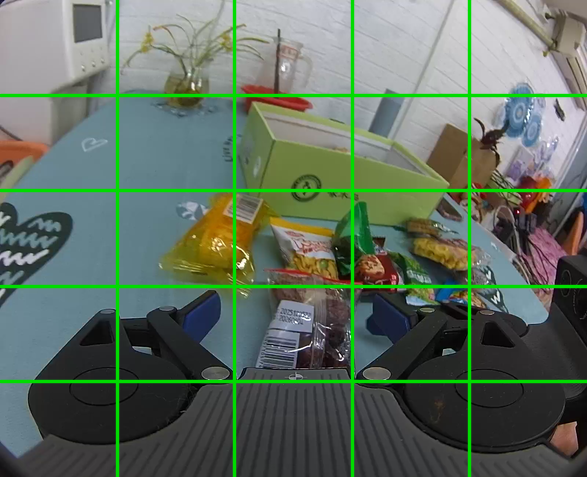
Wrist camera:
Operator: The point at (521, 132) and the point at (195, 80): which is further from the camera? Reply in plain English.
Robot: The point at (521, 132).
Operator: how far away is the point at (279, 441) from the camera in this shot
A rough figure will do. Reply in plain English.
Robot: 0.04 m, roughly.
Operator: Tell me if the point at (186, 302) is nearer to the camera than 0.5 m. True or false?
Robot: True.
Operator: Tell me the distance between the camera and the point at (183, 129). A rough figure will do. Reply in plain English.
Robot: Roughly 0.44 m.
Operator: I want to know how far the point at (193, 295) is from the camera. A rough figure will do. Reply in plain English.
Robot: Depth: 0.20 m.
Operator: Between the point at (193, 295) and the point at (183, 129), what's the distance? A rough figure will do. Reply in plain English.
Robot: I get 0.36 m.
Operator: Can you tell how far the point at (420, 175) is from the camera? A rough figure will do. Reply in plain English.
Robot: Its depth is about 0.34 m.
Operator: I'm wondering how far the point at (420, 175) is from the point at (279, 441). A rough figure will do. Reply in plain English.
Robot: Close to 0.36 m.
